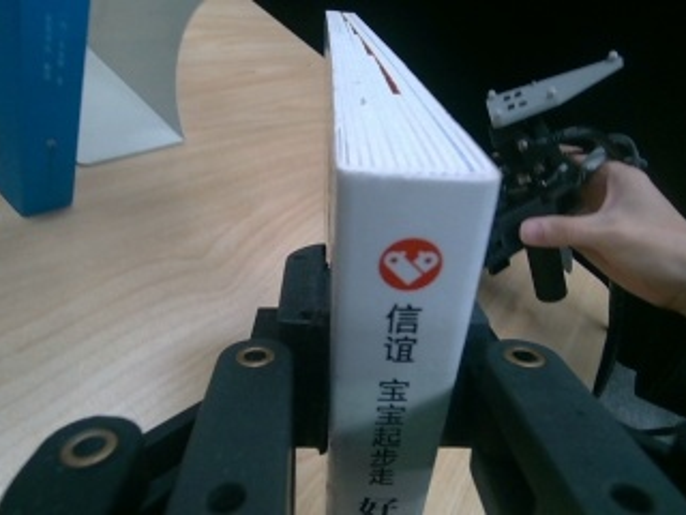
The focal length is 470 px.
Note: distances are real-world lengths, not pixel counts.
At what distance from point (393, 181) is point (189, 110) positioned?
1.182ft

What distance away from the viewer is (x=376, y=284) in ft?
0.201

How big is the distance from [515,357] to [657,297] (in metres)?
0.289

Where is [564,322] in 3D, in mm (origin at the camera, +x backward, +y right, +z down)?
(-413, 191, 57)

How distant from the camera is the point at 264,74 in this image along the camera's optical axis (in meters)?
0.474

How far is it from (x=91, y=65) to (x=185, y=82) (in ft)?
0.248

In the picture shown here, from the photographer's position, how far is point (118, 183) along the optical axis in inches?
11.24

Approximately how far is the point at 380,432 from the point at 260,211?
270 mm

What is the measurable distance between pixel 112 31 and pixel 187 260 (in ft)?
0.669

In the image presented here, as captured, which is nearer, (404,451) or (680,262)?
(404,451)

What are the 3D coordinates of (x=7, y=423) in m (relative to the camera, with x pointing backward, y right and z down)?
(-0.176, -0.134, 0.066)

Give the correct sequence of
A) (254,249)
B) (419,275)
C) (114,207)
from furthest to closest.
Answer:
(254,249) → (114,207) → (419,275)

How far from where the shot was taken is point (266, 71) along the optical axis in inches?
18.92

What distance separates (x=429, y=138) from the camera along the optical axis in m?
0.065

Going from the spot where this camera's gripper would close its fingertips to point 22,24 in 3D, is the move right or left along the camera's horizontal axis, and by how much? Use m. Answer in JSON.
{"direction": "left", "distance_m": 0.127}

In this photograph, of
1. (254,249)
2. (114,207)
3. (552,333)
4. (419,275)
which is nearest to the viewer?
(419,275)

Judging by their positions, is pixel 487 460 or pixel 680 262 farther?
pixel 680 262

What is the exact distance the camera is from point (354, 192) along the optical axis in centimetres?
5.5

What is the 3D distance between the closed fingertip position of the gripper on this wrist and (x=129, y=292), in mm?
171

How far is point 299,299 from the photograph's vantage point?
0.084 meters

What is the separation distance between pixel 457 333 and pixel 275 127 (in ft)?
1.240

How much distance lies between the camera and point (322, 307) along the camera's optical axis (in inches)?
3.28

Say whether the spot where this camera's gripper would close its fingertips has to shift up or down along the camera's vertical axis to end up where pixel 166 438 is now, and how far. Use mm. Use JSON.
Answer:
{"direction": "down", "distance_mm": 19}

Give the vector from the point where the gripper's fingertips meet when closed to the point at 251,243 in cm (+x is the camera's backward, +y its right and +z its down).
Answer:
(-19.1, -6.4, -1.7)

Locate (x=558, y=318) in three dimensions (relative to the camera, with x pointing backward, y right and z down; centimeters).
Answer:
(-41.4, 18.6, 5.3)

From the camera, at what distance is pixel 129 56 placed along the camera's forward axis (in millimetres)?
339

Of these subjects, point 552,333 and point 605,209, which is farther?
point 552,333
